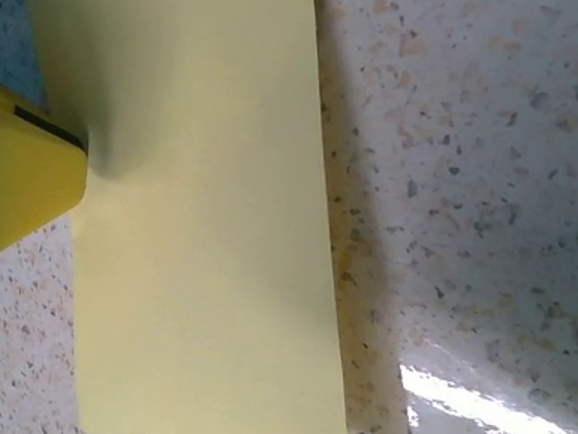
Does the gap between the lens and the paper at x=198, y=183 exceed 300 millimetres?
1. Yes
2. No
2
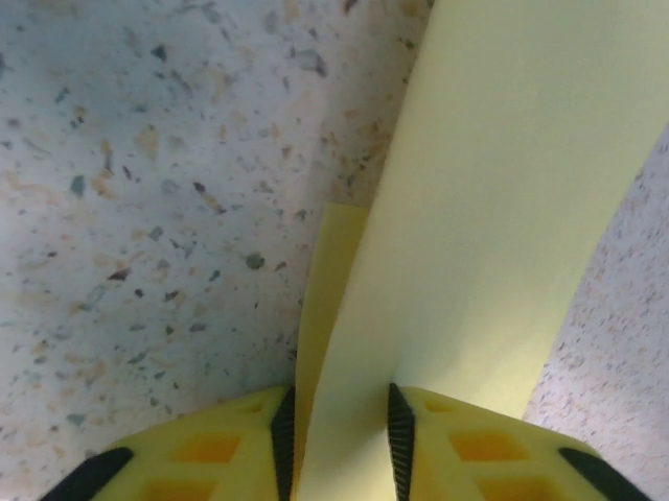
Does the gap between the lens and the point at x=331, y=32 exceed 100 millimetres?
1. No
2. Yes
1
